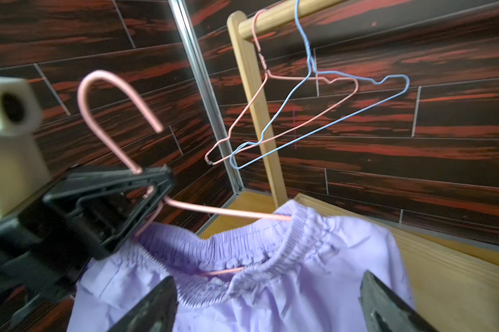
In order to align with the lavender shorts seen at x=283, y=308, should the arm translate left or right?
right

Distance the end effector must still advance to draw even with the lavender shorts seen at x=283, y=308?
0.048 meters

